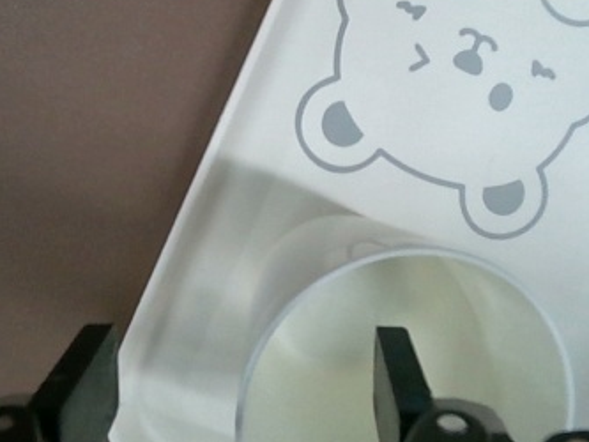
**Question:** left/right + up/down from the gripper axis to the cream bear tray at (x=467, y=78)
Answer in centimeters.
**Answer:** Go 7.1 centimeters to the right and 7.1 centimeters up.

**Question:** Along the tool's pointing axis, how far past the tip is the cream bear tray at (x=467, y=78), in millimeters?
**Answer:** Something like 73 millimeters.

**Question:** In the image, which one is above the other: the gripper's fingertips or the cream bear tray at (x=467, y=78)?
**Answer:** In the image, the cream bear tray at (x=467, y=78) is above the gripper's fingertips.

